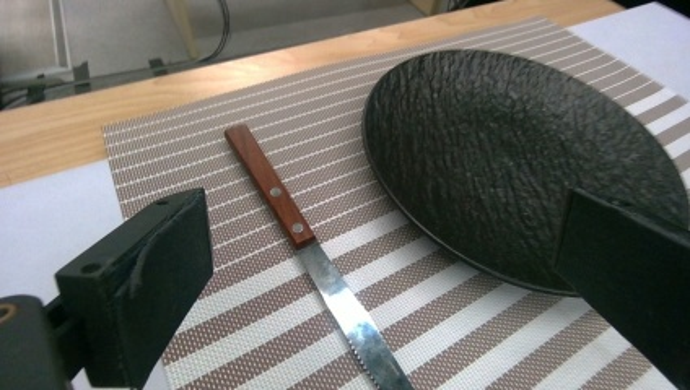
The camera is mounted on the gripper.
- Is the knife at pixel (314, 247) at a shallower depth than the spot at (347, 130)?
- Yes.
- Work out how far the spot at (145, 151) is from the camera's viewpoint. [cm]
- Somewhere near 22.6 centimeters.
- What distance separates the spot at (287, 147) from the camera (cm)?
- Roughly 24.0 centimeters from the viewpoint.
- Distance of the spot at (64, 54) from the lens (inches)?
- Looks like 54.3 inches.
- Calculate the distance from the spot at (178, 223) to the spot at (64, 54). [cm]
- I get 177.9 centimeters.
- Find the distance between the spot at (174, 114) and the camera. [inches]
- Estimated at 9.8 inches.
